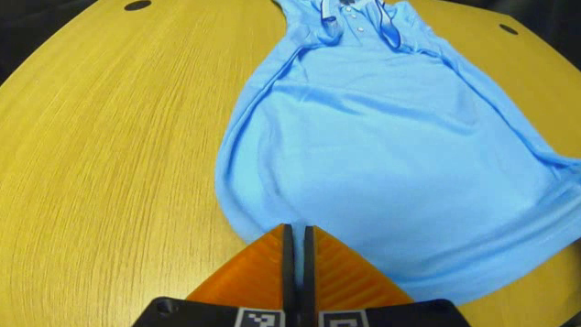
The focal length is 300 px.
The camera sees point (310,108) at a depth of 26.6 centimetres.
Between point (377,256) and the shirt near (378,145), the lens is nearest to point (377,256).
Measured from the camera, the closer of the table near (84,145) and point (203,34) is the table near (84,145).
